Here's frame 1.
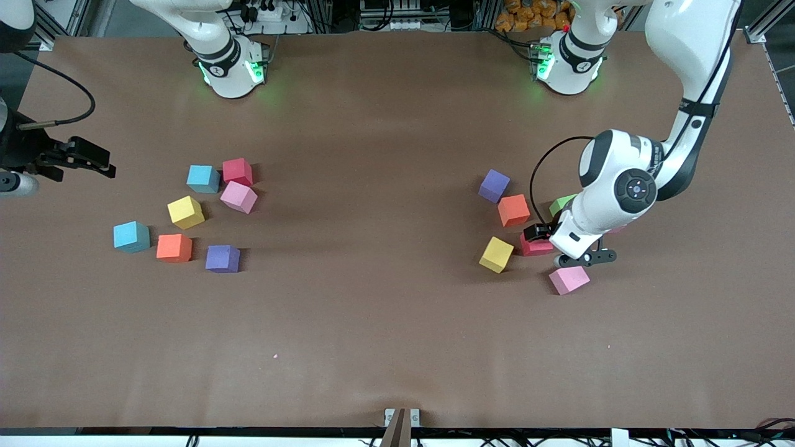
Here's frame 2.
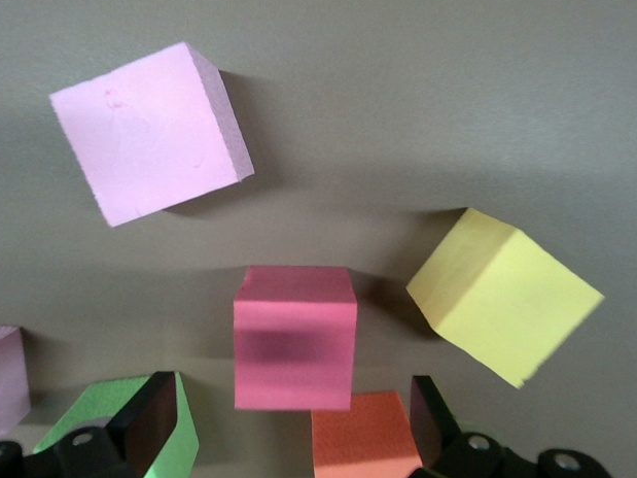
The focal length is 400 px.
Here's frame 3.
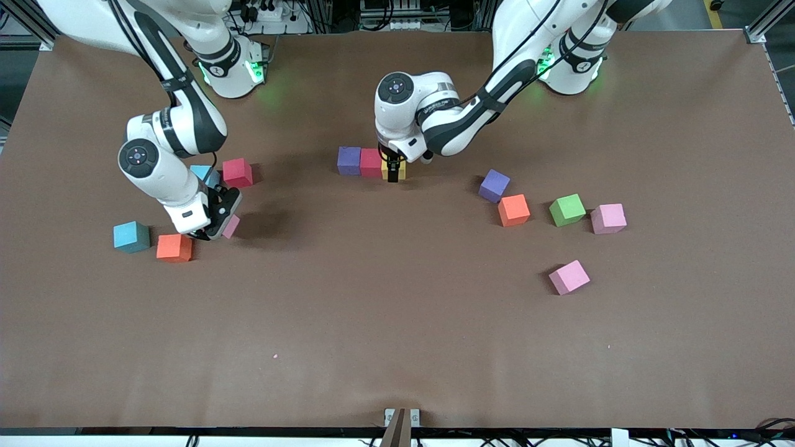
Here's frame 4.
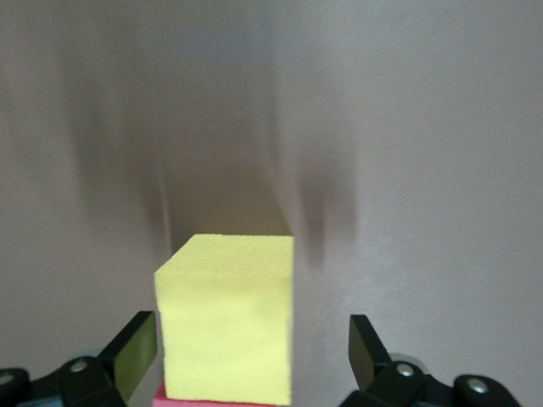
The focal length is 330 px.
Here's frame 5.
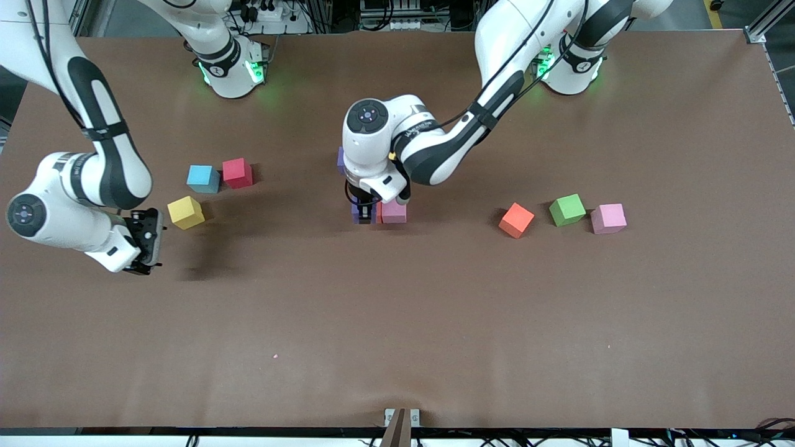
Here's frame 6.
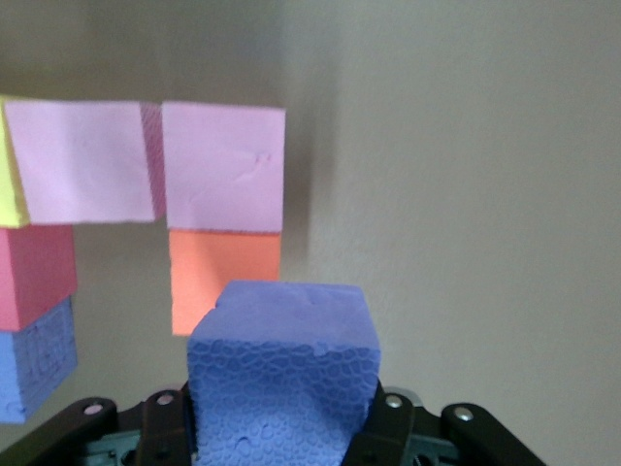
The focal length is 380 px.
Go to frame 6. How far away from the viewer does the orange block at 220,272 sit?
0.206m
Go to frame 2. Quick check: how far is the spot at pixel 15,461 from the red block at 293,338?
0.116m
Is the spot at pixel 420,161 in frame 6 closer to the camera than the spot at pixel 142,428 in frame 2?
no
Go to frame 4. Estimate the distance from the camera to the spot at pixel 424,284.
0.192m
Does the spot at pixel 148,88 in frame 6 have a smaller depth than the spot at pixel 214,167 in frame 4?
no
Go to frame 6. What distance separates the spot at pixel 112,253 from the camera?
0.257m
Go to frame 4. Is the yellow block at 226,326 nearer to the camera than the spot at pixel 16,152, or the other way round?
the yellow block at 226,326
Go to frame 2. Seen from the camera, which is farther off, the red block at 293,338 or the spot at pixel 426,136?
the spot at pixel 426,136
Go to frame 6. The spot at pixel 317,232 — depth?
0.262m
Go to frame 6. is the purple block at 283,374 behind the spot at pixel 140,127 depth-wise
no
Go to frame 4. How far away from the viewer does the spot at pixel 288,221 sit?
0.191m
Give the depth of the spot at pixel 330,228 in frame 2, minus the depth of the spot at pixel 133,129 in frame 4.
0.058m
